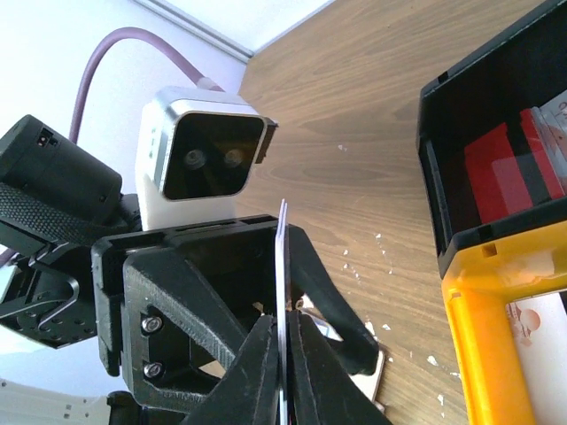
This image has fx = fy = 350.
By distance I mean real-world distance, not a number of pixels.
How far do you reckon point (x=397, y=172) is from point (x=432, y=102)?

4.3 inches.

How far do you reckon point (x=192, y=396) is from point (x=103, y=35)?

32.1 inches.

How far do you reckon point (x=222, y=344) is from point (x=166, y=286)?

1.2 inches.

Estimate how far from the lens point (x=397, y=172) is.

13.4 inches.

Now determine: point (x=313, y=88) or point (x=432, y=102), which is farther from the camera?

Point (x=313, y=88).

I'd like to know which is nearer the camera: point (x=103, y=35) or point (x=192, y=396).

Point (x=192, y=396).

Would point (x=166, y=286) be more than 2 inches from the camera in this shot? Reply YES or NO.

YES.

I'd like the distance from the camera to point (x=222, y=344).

4.3 inches.

